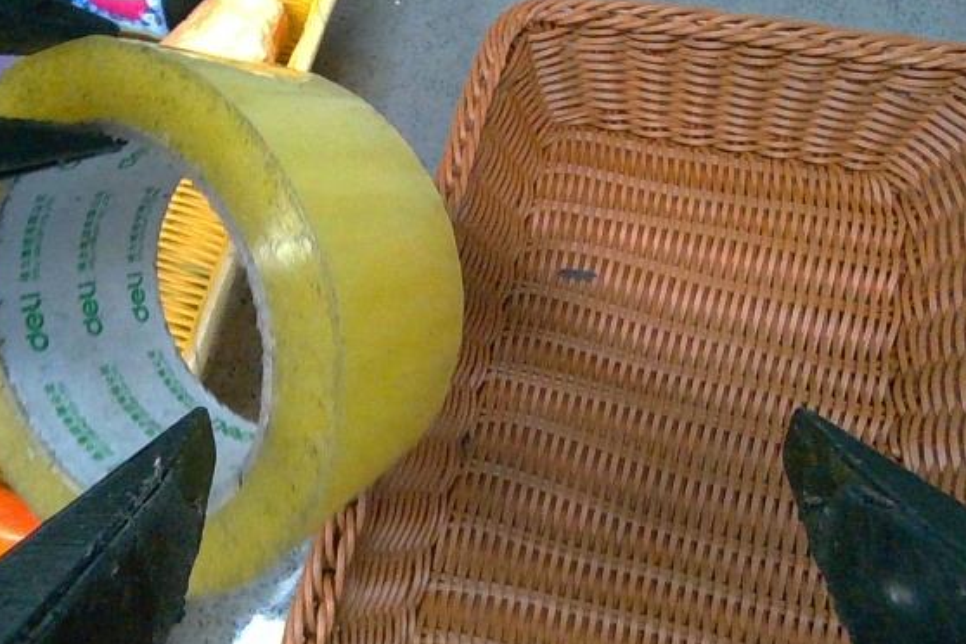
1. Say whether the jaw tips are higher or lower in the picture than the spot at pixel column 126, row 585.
Higher.
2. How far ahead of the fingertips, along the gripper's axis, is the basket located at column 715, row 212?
Roughly 0.221 m.
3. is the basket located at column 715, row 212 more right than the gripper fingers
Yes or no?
Yes.
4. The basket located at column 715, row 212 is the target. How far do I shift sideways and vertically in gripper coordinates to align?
Right by 0.127 m, then down by 0.069 m.
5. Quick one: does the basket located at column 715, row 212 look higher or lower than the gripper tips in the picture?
Higher.
